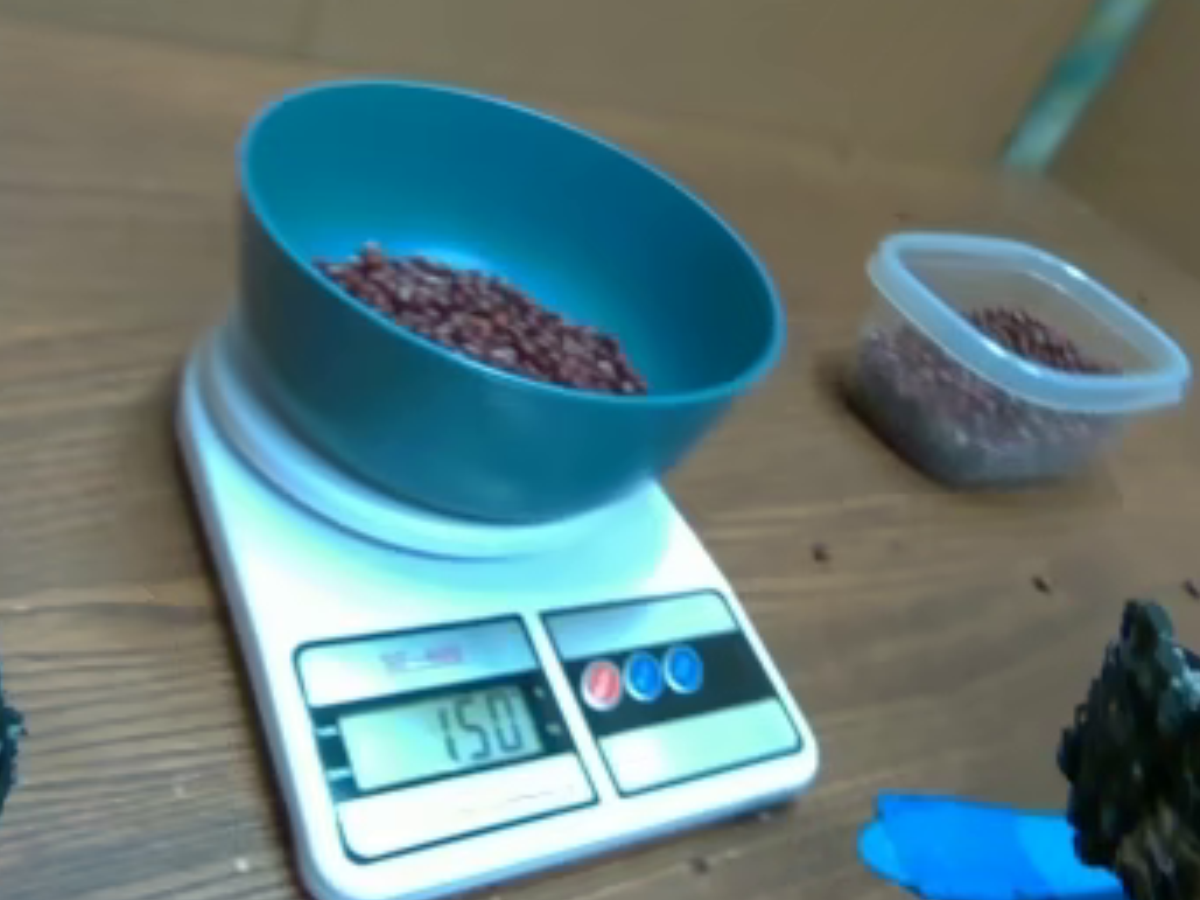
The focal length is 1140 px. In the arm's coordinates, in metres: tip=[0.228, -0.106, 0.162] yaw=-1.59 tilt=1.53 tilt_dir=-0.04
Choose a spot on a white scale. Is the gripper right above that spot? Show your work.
White scale: at (530, 709)
Going straight down, the gripper lands: below the image
Error right in the image ≈ 0.051 m
Error up in the image ≈ 0.141 m
Image right, in the arm's axes = (cos(yaw), sin(yaw)) = (cos(-1.59), sin(-1.59)) = (-0.019, -1.000)
Image up, in the arm's axes = (-sin(yaw), cos(yaw)) = (1.000, -0.019)
Move = error right · image right + error up · image up = 0.051 · (-0.019, -1.000) + 0.141 · (1.000, -0.019) = (0.140, -0.054) m
New position = tip + move = (0.228, -0.106) + (0.140, -0.054) = (0.368, -0.160) m
Distance to move = √(0.140² + (-0.054)²) = 0.150 m
Lined up (within 0.02 m)? 0.150 ≥ 0.02, so no
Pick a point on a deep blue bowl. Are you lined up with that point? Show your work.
Deep blue bowl: at (435, 173)
Going straight down, the gripper lands: below the image
Error right in the image ≈ -0.012 m
Error up in the image ≈ 0.312 m
Image right, in the arm's axes = (cos(yaw), sin(yaw)) = (cos(-1.59), sin(-1.59)) = (-0.019, -1.000)
Image up, in the arm's axes = (-sin(yaw), cos(yaw)) = (1.000, -0.019)
Move = error right · image right + error up · image up = -0.012 · (-0.019, -1.000) + 0.312 · (1.000, -0.019) = (0.312, 0.006) m
New position = tip + move = (0.228, -0.106) + (0.312, 0.006) = (0.540, -0.100) m
Distance to move = √(0.312² + 0.006²) = 0.312 m
Lined up (within 0.02 m)? 0.312 ≥ 0.02, so no
